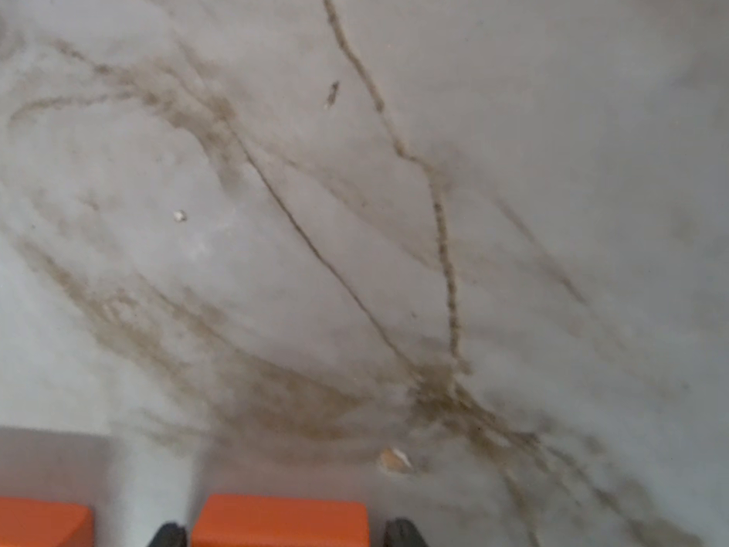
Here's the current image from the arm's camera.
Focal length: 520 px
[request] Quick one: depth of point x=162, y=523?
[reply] It's roughly 9.9 cm from the lens.
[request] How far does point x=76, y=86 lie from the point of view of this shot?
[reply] 9.2 cm, roughly.
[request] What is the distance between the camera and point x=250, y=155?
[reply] Close to 9.5 cm.
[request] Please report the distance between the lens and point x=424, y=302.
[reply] Close to 9.9 cm.
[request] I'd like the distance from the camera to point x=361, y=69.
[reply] 9.5 cm, roughly.
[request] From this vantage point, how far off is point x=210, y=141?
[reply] Roughly 9.4 cm.
